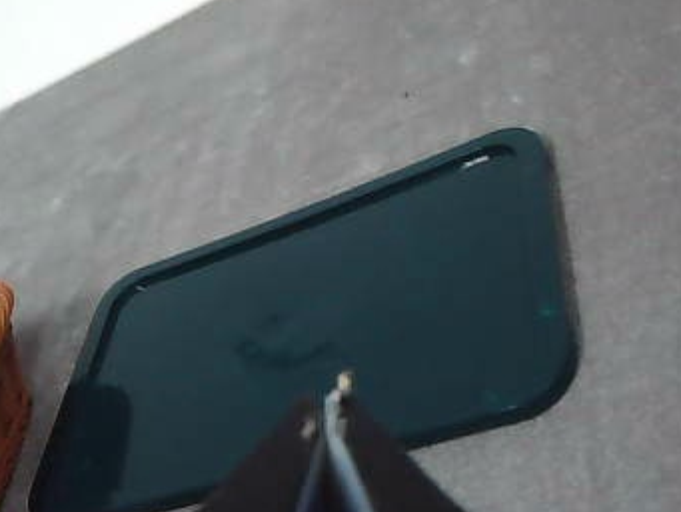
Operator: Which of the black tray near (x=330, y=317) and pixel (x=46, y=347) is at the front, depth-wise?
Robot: The black tray near (x=330, y=317), I think.
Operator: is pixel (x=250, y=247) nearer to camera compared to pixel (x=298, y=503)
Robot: nope
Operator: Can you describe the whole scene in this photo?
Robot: A dark, rounded rectangular tray lies empty on a grey surface, seen at an angle from above. The tips of a dark gripper reach in from the bottom edge, and part of an orange-brown object shows at the left edge. The top left corner is bright white.
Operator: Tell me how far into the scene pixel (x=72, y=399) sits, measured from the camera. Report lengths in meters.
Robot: It's 0.471m away.
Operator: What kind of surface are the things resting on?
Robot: A mottled grey surface
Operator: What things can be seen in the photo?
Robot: A dark tray, the tips of a gripper and part of an orange-brown object are in view.
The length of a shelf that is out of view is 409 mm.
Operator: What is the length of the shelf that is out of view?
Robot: The shelf is 409 mm long.
